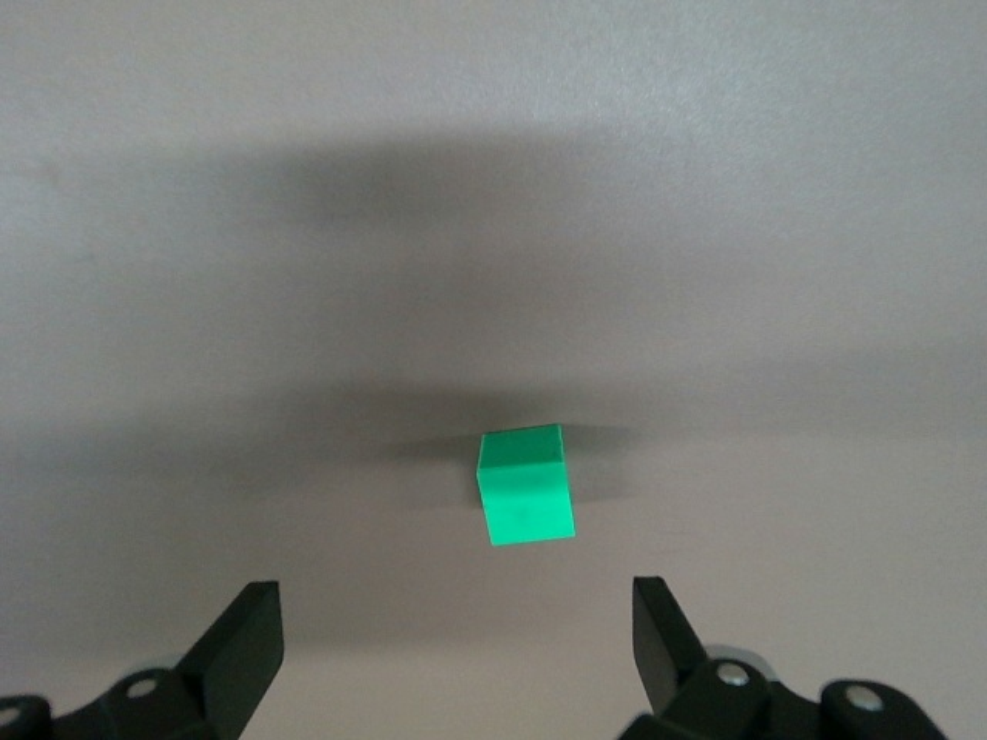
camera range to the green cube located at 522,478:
9.4 inches
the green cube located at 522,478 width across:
1.4 inches
